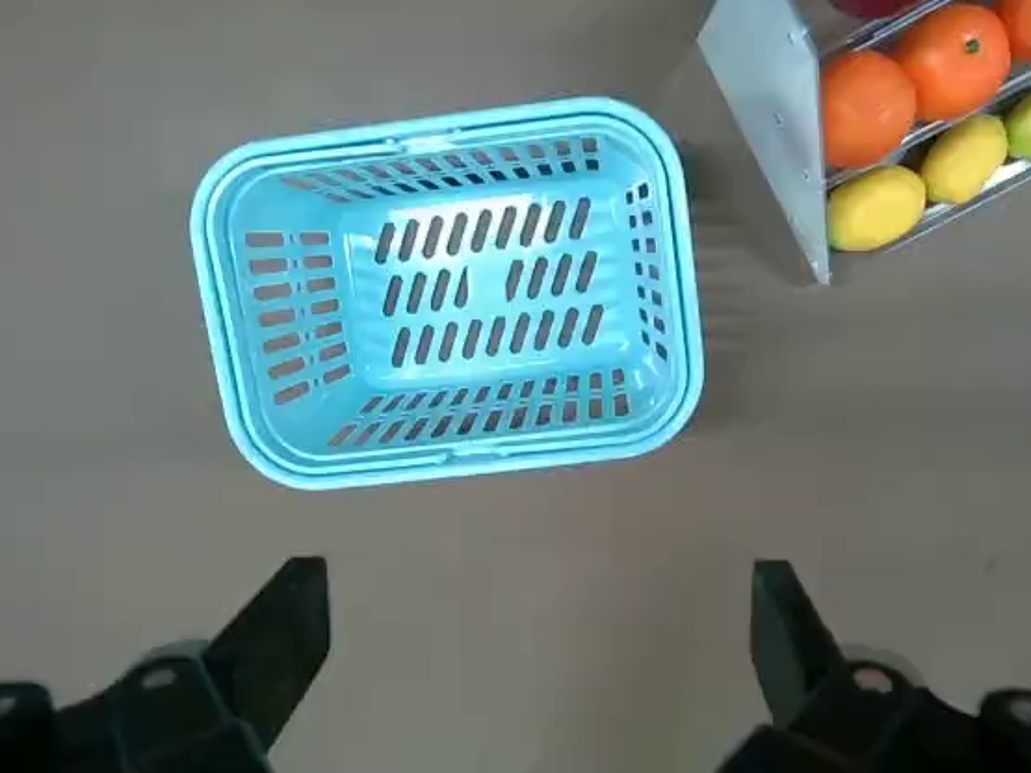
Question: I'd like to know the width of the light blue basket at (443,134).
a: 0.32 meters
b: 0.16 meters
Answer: a

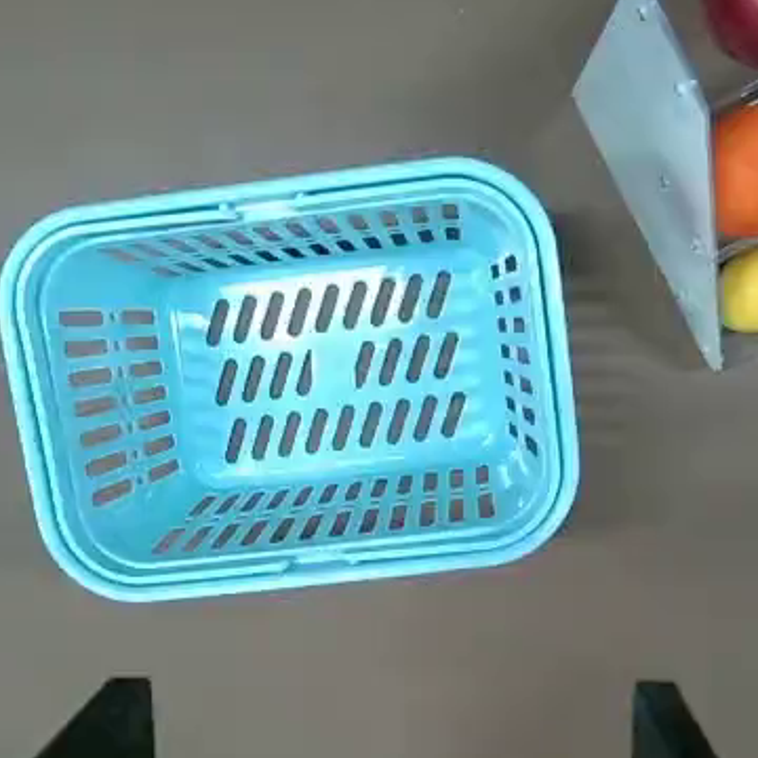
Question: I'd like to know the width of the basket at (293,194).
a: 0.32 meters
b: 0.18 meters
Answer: a

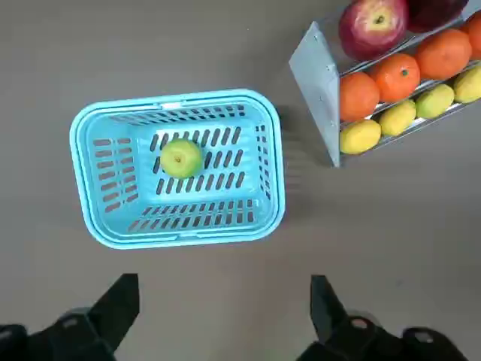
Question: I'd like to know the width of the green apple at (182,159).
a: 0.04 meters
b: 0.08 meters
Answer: b

